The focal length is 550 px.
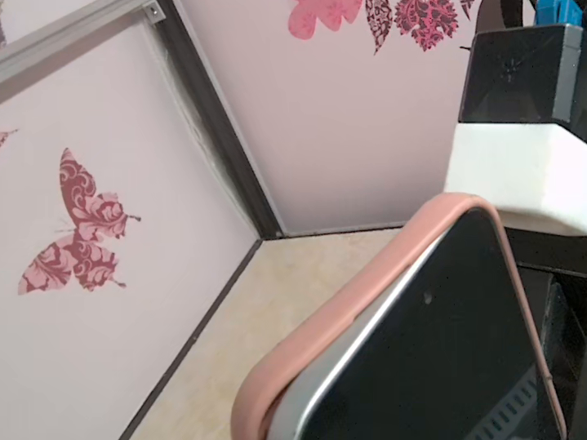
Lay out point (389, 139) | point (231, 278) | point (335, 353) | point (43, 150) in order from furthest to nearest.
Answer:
point (231, 278)
point (389, 139)
point (43, 150)
point (335, 353)

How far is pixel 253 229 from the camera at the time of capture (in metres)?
1.040

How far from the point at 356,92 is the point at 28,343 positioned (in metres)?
0.515

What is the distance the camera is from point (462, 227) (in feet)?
0.360

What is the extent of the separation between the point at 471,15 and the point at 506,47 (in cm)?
60.1

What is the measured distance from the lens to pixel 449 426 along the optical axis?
0.385ft

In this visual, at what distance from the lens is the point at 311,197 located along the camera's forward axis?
3.202 feet

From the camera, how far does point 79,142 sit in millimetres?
781

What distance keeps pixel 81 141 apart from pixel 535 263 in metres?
0.706

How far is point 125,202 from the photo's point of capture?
83.6cm

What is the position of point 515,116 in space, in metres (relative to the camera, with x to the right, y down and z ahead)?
(0.055, -0.024, 0.127)

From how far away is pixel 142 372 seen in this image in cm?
82.7

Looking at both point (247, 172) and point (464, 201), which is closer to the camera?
point (464, 201)

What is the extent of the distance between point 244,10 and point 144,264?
1.246ft

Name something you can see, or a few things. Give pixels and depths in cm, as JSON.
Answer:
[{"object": "pink phone case", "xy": [268, 402], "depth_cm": 10.3}]

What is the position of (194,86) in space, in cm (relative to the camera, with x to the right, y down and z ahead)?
(-15.3, -21.1, 91.9)

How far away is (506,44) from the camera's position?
0.131 meters
